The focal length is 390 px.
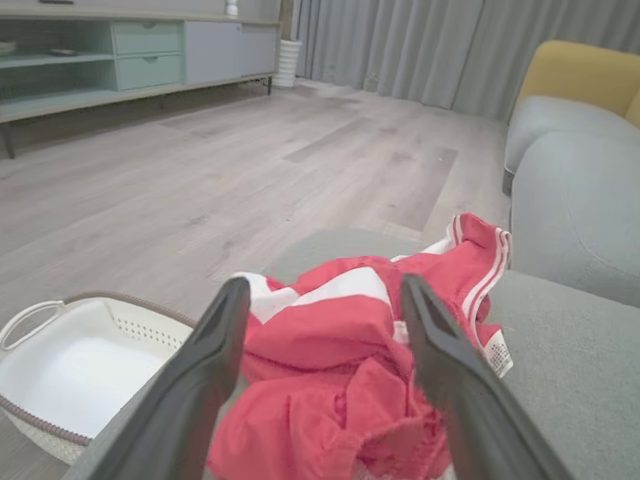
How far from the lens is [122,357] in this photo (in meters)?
0.651

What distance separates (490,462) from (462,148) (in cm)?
261.5

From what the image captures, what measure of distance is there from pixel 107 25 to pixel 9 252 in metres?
1.183

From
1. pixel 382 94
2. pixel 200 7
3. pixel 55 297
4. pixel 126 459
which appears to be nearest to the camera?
pixel 126 459

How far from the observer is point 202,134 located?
6.579ft

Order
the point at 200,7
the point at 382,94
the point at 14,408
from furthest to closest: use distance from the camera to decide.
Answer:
the point at 382,94 > the point at 200,7 > the point at 14,408

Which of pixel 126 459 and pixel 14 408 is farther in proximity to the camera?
pixel 14 408

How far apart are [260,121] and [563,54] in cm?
198.5

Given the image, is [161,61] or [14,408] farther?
[161,61]

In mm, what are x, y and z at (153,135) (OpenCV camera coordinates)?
(-806, -504, 1887)

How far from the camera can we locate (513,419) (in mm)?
61

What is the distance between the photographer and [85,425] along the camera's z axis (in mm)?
552

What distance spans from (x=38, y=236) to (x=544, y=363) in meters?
1.232

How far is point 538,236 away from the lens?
85.9 cm

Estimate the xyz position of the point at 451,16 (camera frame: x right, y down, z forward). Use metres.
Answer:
(1.126, -1.925, 3.341)

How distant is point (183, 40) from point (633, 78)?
2630 millimetres

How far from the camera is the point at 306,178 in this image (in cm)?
167.0

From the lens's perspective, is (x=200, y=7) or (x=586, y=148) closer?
(x=586, y=148)

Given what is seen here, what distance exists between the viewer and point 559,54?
2.477m

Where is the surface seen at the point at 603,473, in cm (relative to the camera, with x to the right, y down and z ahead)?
(19.4, 15.9, 24.9)

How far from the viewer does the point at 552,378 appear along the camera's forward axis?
31.9 cm

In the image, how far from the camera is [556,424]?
0.280 m

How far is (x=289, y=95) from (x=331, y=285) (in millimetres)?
3133
